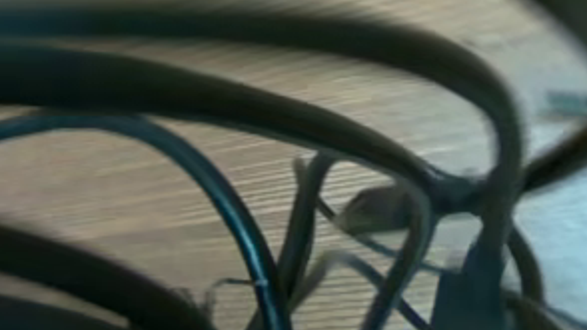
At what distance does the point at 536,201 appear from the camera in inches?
13.25

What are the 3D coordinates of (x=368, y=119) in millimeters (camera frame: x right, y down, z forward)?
(46, -28, 389)

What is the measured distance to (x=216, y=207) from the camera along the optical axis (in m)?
0.41

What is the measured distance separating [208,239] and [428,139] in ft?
0.48

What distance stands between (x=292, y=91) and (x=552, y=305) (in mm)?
199

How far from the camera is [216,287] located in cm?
40.0

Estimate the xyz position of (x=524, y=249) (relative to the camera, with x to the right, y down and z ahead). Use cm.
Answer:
(12.0, 4.4, 33.3)

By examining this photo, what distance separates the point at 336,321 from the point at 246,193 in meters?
0.10

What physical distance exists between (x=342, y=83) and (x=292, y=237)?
0.10 meters

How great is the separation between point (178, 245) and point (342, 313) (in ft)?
0.37

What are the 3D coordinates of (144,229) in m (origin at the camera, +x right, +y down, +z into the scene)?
(-0.093, 0.039, 0.432)

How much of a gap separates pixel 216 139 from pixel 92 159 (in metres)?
0.10

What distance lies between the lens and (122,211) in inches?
17.44

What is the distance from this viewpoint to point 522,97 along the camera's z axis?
353mm

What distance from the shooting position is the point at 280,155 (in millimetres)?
409

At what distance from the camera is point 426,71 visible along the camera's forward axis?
0.38 m

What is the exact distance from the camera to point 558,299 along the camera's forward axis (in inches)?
12.61

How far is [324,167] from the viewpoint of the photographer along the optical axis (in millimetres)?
397
